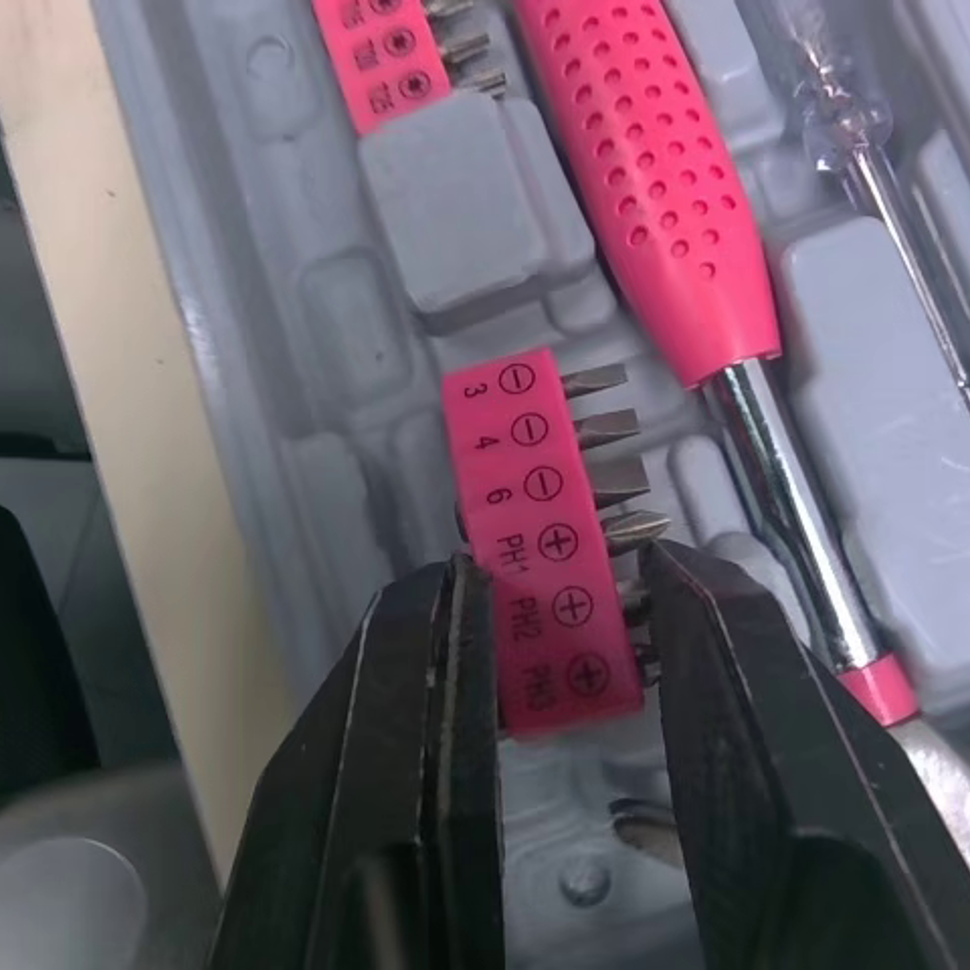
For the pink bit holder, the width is 0.016 m.
